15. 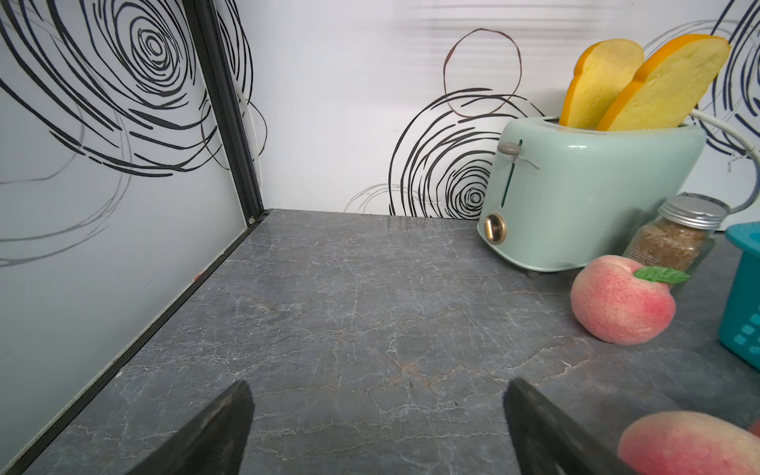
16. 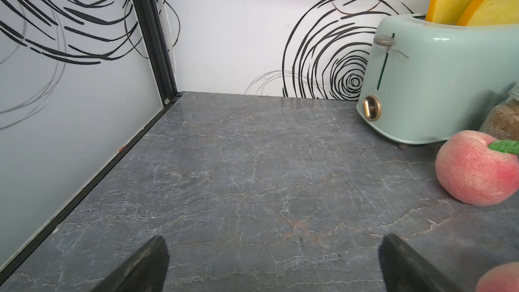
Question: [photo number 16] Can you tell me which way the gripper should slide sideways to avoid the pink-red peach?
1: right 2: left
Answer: 2: left

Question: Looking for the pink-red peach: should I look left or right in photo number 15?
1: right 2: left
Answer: 1: right

